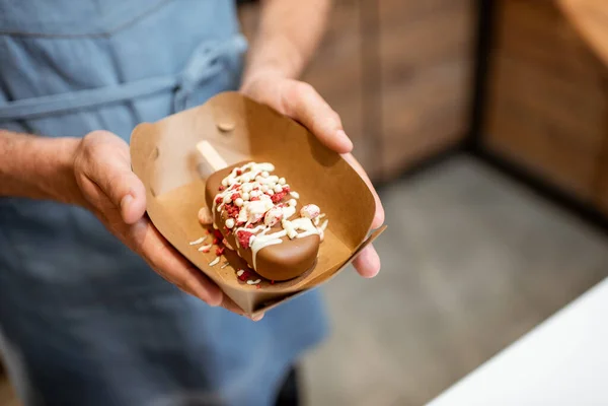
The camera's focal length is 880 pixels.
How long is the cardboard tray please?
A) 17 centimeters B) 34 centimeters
A) 17 centimeters

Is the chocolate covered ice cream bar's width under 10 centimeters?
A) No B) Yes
B) Yes

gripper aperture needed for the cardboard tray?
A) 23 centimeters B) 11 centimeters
B) 11 centimeters

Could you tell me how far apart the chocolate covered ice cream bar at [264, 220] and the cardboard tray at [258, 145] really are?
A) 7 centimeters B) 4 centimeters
A) 7 centimeters

